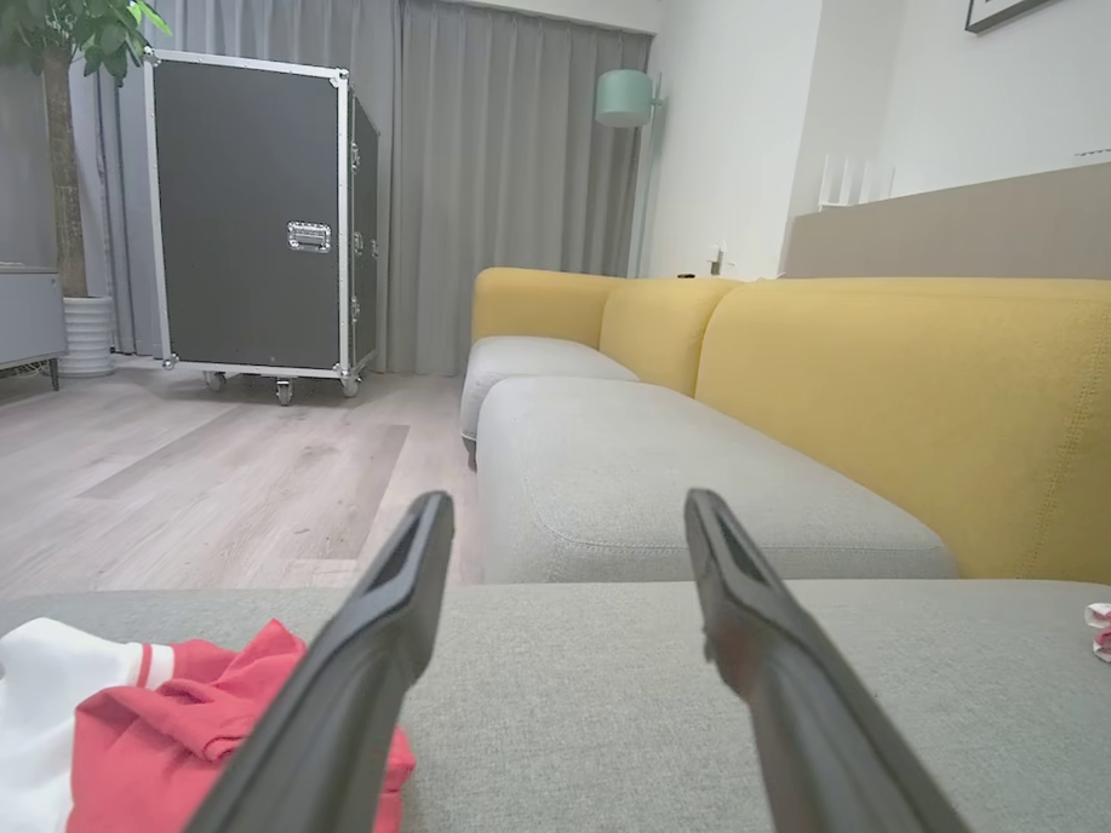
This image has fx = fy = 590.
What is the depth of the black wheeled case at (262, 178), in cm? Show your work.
Actual size ≈ 116.2 cm
Opposite edges: (262, 61), (262, 375)
Size in the image = 375 - 61 = 314 px
Distance = focal length × actual size / size in the image = 590 × 116.2 / 314 = 218.3 cm
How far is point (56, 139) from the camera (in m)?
2.391
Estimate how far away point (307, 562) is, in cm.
122.3
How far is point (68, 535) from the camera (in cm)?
122.5
